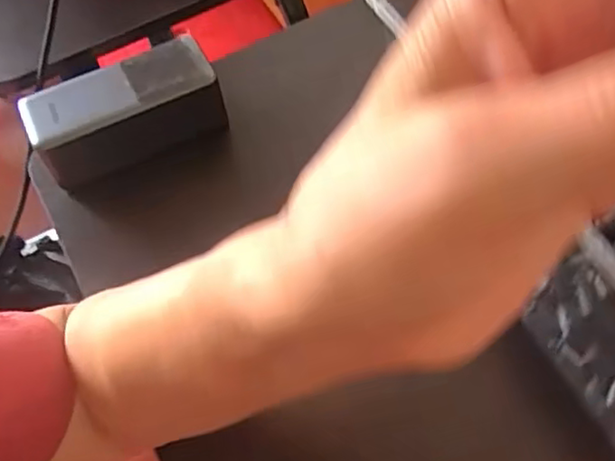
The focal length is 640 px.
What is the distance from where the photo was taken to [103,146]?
439 millimetres

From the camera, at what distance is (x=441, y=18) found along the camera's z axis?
11.8cm

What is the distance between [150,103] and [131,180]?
0.227 feet

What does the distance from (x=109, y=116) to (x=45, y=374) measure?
0.671ft

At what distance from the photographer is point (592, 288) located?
12.65 inches

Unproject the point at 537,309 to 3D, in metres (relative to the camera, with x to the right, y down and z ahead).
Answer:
(0.123, 0.042, 0.339)

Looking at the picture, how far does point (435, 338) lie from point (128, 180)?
37.6 centimetres

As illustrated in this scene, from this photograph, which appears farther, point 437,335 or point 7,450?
point 7,450

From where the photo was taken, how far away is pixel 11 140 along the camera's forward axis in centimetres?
159.7

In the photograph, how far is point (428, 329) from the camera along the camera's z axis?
134mm

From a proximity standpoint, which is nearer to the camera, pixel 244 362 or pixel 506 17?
pixel 506 17

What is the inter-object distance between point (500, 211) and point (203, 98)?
36.4cm

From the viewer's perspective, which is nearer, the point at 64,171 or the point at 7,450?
the point at 7,450

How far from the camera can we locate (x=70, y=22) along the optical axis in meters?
0.680

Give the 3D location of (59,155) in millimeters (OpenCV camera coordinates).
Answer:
(-165, -50, 427)

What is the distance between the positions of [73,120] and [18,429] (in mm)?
234

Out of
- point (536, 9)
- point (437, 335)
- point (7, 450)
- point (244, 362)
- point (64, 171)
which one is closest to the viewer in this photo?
point (536, 9)

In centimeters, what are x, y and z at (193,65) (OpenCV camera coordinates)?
(-7.8, -11.4, 43.7)

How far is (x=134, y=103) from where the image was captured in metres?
0.432

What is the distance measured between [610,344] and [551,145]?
0.832 feet

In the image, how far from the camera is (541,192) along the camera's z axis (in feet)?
0.325

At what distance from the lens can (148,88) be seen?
43.4 cm

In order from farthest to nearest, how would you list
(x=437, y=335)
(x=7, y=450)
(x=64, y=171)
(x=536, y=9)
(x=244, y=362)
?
(x=64, y=171)
(x=7, y=450)
(x=244, y=362)
(x=437, y=335)
(x=536, y=9)
